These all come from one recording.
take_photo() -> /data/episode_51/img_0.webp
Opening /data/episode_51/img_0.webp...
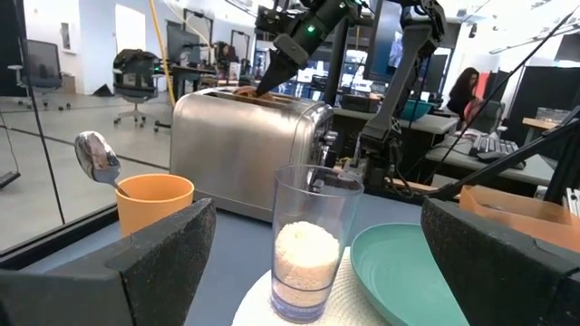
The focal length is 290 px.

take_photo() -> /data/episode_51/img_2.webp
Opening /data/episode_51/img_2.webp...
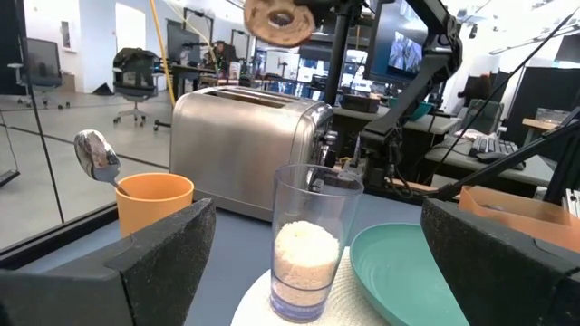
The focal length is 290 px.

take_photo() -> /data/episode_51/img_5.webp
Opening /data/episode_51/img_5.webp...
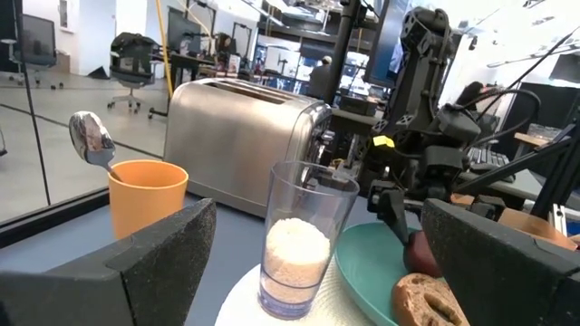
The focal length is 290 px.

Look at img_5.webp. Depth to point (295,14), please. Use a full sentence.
Seen from the camera, point (295,14) lies at a depth of 409.5 cm.
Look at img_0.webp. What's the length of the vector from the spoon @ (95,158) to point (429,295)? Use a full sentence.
A straight line from the spoon @ (95,158) to point (429,295) would be 41.5 cm long.
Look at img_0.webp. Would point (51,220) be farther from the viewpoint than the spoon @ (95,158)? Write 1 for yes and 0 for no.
1
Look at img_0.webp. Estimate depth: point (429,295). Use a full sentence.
Point (429,295) sits 37.1 cm from the camera.
